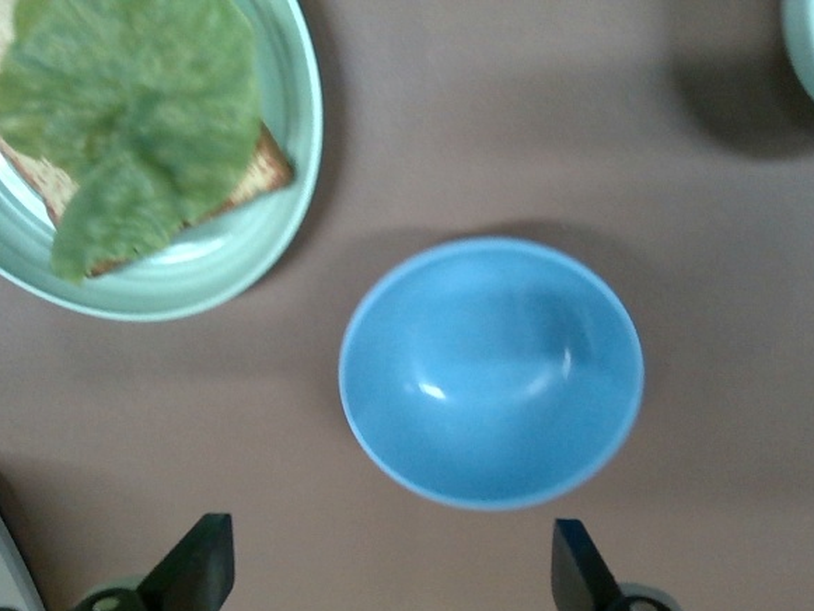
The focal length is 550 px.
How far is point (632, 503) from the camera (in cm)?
33.3
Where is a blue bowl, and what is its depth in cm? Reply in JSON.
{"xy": [493, 365], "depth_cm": 29.6}
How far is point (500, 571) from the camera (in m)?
0.361
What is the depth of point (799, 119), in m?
0.243
